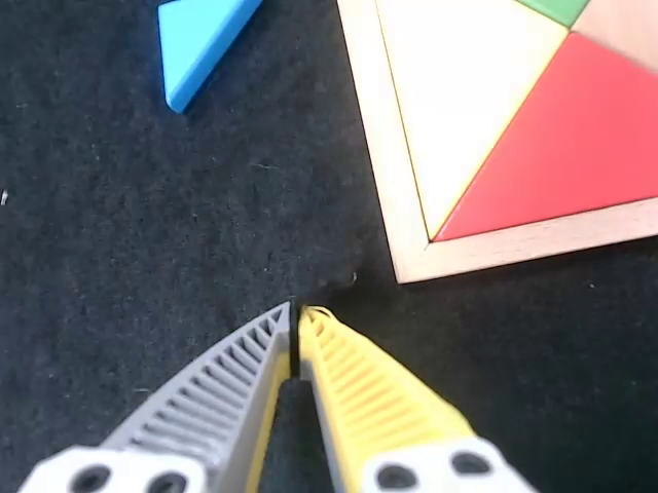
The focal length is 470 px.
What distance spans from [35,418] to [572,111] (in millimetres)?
185

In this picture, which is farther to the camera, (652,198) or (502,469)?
(652,198)

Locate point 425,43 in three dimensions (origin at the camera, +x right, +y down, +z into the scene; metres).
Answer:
(0.031, -0.058, 0.138)

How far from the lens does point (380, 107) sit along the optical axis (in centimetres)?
13.9

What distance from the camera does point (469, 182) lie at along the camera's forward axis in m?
0.133

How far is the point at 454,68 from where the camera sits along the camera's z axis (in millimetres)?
136

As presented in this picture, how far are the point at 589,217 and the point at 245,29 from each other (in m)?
0.116

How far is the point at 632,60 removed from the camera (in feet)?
0.417

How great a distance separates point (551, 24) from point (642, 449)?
11.9 cm

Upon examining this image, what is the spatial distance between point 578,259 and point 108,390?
143mm

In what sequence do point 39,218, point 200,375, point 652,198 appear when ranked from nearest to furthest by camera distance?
point 200,375 < point 652,198 < point 39,218

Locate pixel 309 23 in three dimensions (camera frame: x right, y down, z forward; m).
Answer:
(-0.002, -0.067, 0.145)

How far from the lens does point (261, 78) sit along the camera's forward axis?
0.479ft

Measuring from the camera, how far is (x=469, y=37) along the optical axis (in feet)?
0.446

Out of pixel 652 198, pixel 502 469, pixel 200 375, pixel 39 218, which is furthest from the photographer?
pixel 39 218

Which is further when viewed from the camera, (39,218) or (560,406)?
(39,218)

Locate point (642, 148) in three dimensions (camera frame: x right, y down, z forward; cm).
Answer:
(8.7, -2.5, 12.6)

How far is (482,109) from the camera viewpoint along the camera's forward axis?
13.4 centimetres

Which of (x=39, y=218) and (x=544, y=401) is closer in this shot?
(x=544, y=401)

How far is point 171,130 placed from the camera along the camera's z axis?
14.9 centimetres

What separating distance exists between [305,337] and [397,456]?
0.153 feet

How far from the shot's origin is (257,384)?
0.314 feet

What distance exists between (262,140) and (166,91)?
33 mm
